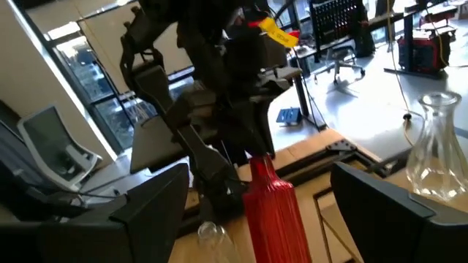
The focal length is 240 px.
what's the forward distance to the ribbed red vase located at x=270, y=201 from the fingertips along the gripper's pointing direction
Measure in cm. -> ~11.1 centimeters
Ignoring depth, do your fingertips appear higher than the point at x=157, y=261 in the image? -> yes
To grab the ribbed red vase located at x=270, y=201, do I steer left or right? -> right
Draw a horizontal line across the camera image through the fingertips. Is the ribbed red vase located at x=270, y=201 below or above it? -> below
